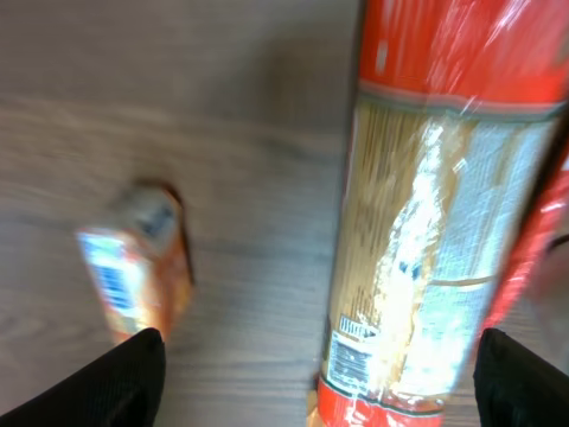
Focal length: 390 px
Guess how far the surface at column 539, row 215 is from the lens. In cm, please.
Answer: about 16.5 cm
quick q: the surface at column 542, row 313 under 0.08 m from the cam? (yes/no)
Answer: no
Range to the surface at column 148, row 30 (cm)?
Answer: about 18.2 cm
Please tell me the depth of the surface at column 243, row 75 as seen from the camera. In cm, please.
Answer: about 18.3 cm
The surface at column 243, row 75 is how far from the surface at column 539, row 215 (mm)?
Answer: about 151 mm
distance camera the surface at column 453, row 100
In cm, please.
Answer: about 13.4 cm
